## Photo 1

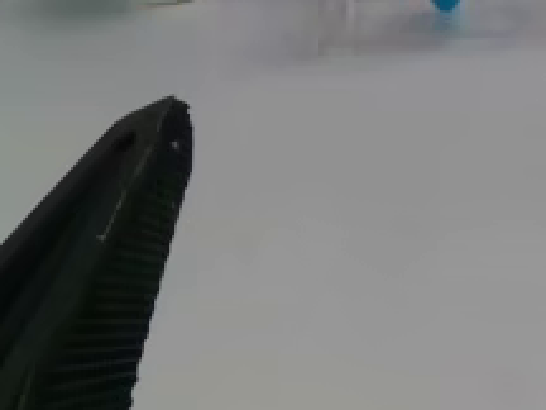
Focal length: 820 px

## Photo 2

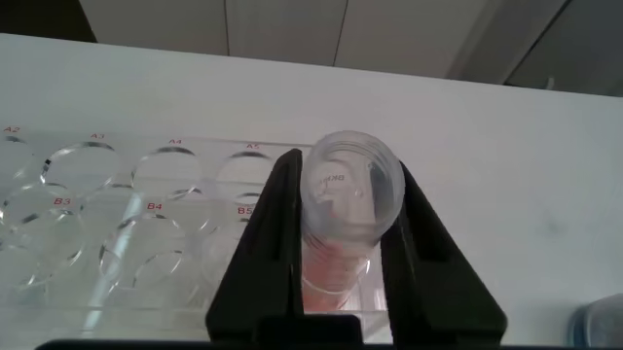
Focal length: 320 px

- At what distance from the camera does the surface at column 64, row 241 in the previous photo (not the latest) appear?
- Roughly 3.8in.
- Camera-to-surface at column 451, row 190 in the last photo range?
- Maybe 9.4in.
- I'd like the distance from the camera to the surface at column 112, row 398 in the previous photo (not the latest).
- 3.7in.
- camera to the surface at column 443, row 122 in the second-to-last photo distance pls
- About 14.1in.
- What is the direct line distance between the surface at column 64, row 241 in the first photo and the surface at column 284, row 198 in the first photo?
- Around 9.7in.
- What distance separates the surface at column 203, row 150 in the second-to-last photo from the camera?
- It's about 14.6in away.
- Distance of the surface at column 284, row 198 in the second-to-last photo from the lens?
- Roughly 13.4in from the viewpoint.
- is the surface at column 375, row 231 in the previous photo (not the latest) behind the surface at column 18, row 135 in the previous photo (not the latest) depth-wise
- no
